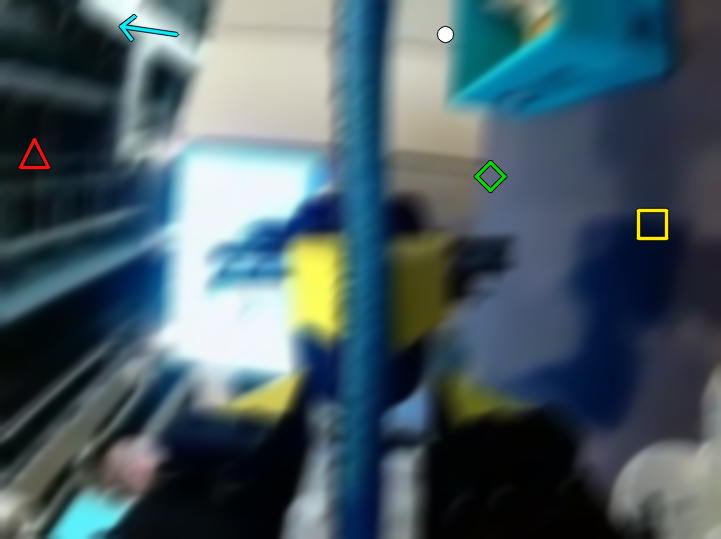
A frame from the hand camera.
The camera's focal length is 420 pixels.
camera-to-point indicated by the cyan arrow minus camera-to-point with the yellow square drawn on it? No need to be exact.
The point indicated by the cyan arrow sits 11 feet further back.
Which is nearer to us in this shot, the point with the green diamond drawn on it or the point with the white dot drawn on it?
The nearer one is the point with the green diamond drawn on it.
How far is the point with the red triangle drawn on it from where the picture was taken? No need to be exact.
The camera is 12 feet from the point with the red triangle drawn on it.
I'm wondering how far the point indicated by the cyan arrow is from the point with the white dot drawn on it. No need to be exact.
Approximately 13 feet.
